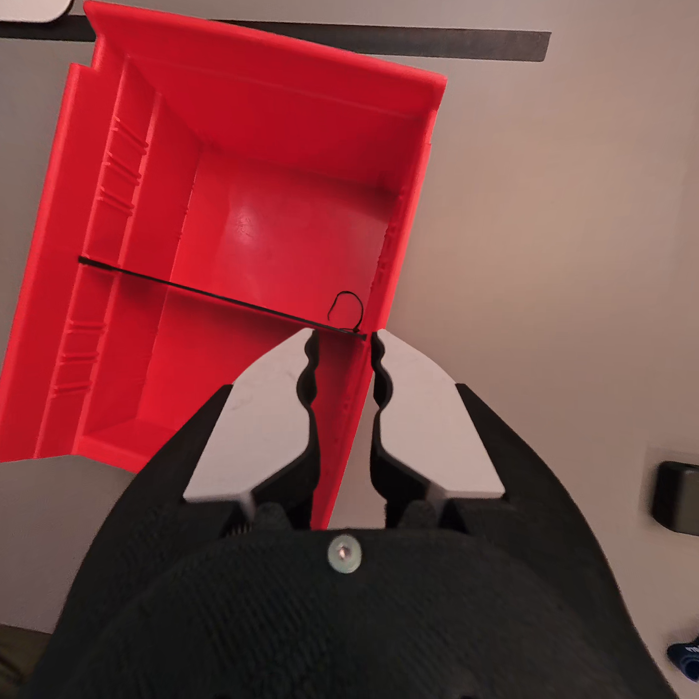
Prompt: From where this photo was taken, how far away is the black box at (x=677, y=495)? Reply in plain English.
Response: Looking through the camera, the black box at (x=677, y=495) is about 25.9 cm away.

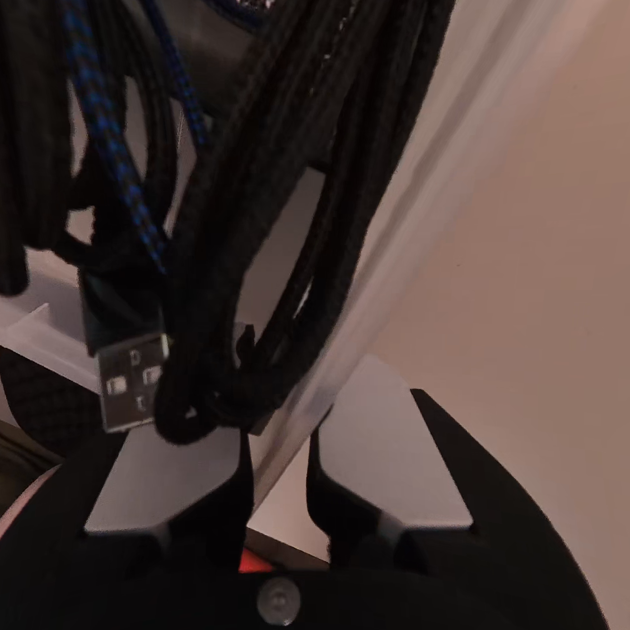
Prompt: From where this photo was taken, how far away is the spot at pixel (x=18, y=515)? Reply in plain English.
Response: Looking through the camera, the spot at pixel (x=18, y=515) is about 5.7 cm away.

